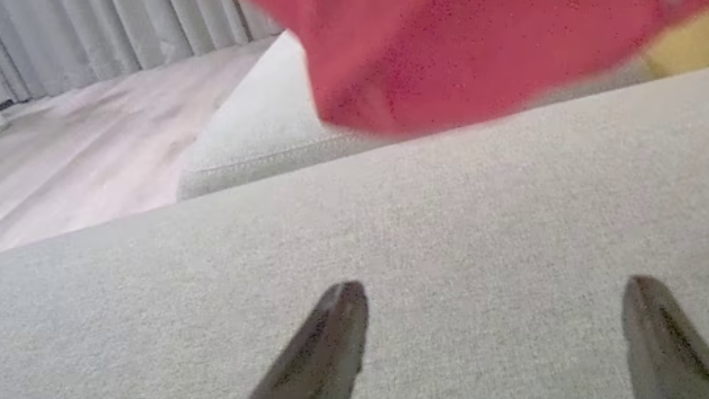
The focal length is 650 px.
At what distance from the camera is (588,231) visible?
0.929 feet

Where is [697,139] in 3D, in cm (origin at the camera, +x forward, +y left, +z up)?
(33.5, -19.1, 3.5)

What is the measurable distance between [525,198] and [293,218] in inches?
5.55

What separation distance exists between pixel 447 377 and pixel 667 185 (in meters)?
0.155

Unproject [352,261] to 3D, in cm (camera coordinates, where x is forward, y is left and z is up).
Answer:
(32.2, 0.0, -3.1)

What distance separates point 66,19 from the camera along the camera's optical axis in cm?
383.6

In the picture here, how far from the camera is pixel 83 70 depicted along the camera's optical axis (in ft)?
12.916

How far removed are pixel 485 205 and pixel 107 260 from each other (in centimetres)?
24.3

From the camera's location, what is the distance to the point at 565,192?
32.1cm

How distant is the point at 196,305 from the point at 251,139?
1.390 feet

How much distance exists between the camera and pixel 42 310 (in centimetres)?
39.4

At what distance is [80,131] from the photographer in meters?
2.835

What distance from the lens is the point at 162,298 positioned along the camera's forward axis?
0.356 meters

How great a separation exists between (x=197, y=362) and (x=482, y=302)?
125mm

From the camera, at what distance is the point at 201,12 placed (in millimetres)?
3776

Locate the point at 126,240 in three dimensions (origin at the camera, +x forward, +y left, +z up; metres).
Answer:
(0.459, 0.146, -0.028)

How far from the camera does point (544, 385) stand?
214mm
